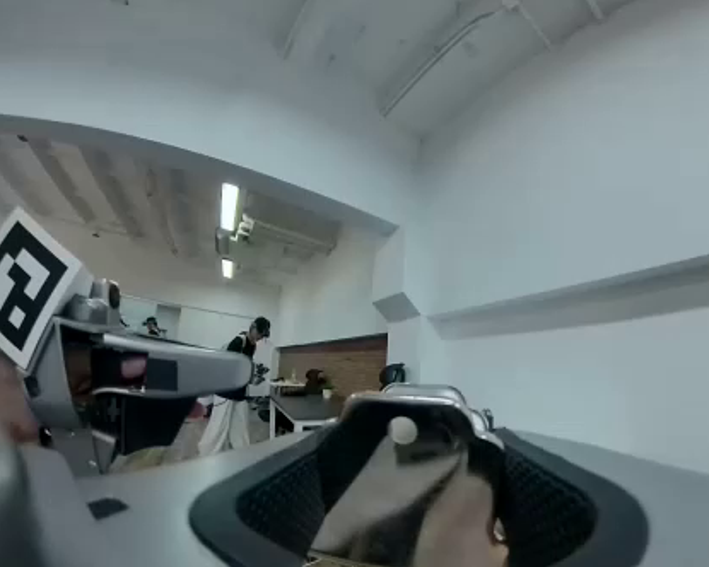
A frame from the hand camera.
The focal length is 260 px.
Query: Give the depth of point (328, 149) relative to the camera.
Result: ~1.70 m
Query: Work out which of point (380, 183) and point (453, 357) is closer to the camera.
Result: Point (453, 357)
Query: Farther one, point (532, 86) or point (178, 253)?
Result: Point (178, 253)
